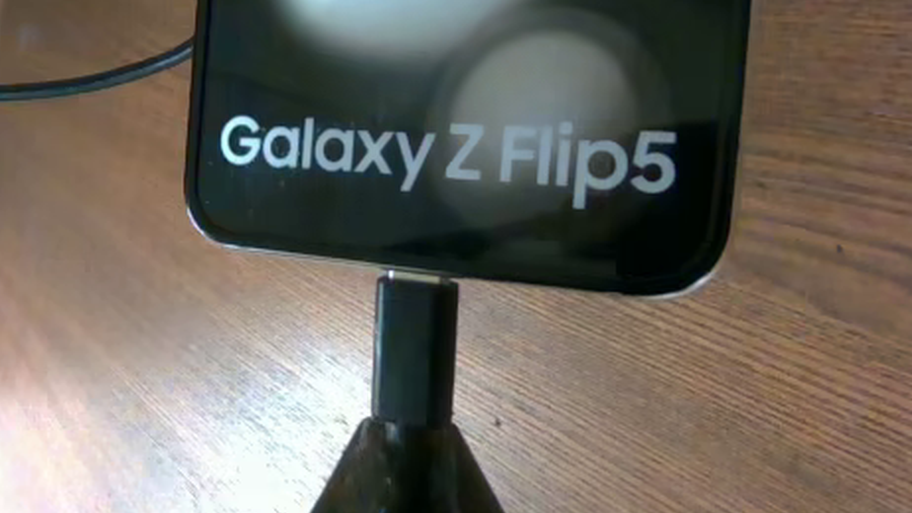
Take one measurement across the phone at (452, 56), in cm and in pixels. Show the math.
Actual span ≈ 7.1 cm
Endpoints: (198, 33), (743, 83)
Span in pixels = √((743 − 198)² + (83 − 33)²) = 547 px
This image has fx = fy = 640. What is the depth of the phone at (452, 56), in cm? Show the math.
Depth = focal length × actual span / span in pixels = 640 × 7.1 / 547 = 8.3 cm
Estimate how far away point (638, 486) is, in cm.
18.1
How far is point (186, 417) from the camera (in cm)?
33.2
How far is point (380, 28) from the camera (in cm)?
8.3
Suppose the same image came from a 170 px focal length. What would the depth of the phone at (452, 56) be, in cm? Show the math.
Depth = focal length × actual span / span in pixels = 170 × 7.1 / 547 = 2.2 cm
